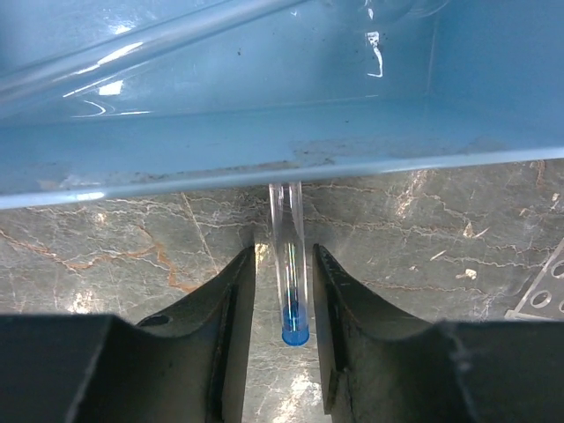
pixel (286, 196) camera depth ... 14.2 cm
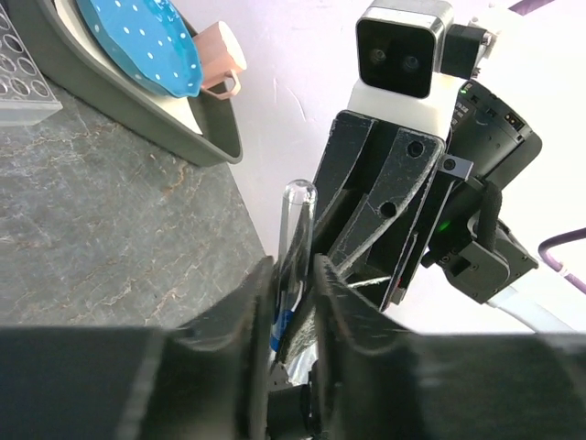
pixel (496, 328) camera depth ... 67.0 cm
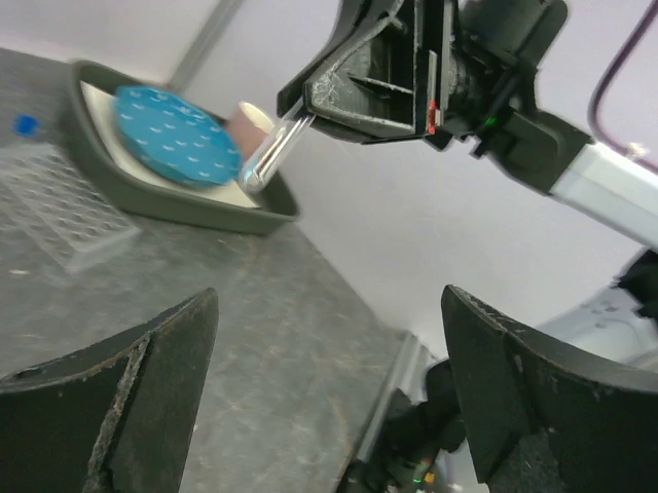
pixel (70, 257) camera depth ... 39.1 cm
